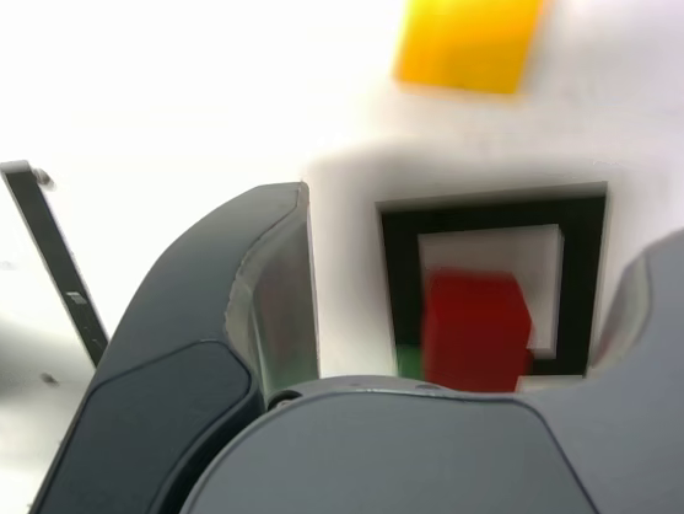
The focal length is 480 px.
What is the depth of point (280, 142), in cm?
21.6
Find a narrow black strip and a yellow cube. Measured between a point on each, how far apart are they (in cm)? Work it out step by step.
Narrow black strip: pixel (16, 172), depth ≈ 24.8 cm
Yellow cube: pixel (474, 9), depth ≈ 17.8 cm
Gap across the image ≈ 22.0 cm
Depth gap = 24.8 - 17.8 = 7.0 cm
Straight-line distance = √(gap across the image² + depth gap²) = √(22.0² + 7.0²) = 23.1 cm
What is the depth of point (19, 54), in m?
0.218
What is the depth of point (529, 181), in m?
0.205
